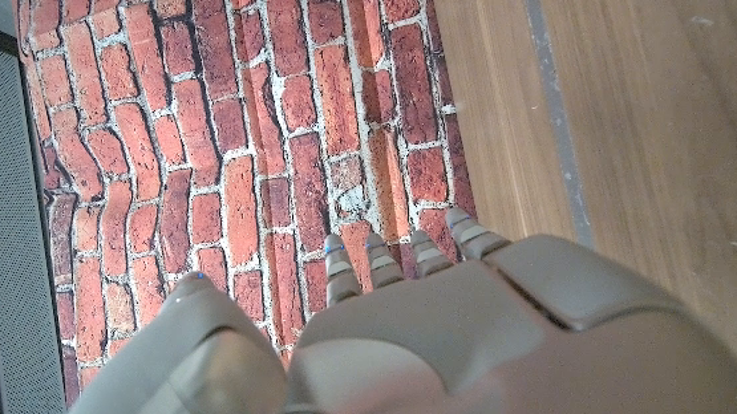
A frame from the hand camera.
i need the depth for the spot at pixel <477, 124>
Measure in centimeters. 39.7 cm
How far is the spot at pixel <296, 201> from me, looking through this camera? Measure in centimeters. 50.1 cm
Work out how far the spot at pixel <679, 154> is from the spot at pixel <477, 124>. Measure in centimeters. 26.7 cm
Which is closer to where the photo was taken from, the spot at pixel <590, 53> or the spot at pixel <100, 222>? the spot at pixel <590, 53>
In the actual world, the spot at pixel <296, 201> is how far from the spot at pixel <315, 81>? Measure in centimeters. 19.1 cm
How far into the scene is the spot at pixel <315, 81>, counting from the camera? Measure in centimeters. 50.4 cm
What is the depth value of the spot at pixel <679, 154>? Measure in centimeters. 14.2 cm
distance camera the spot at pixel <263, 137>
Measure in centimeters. 51.9 cm
